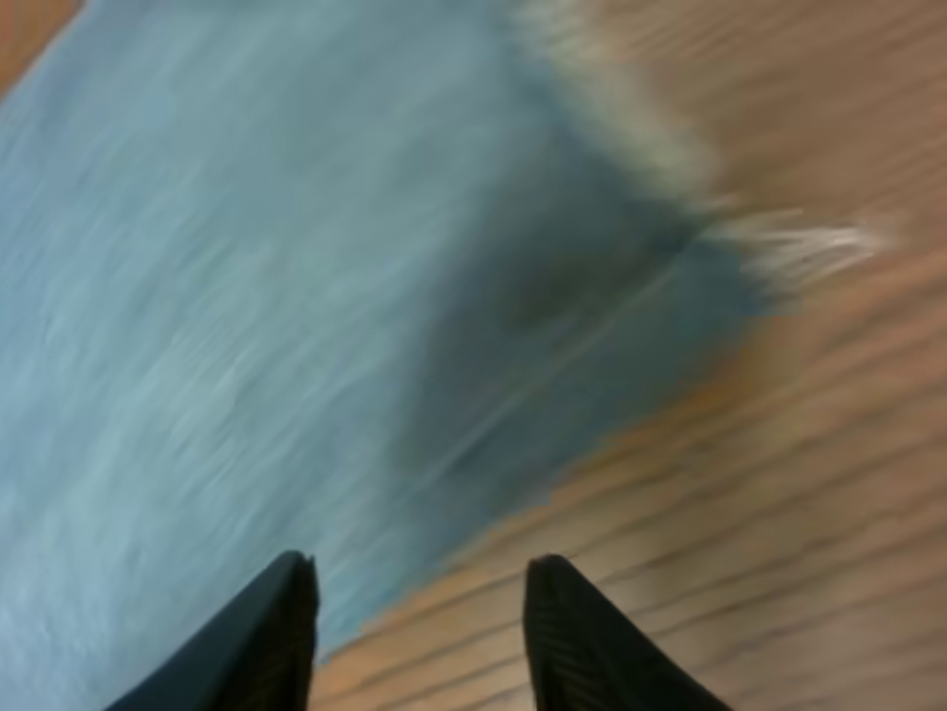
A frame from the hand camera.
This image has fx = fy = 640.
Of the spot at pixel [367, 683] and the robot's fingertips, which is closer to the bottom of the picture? The spot at pixel [367, 683] is nearer the bottom of the picture than the robot's fingertips.
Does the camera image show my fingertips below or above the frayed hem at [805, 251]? The fingertips appear below the frayed hem at [805, 251] in the camera image.
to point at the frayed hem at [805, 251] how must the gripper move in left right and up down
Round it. Go 0.08 m right and 0.03 m up.
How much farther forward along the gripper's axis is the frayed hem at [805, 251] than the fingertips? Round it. That'd be 0.07 m.
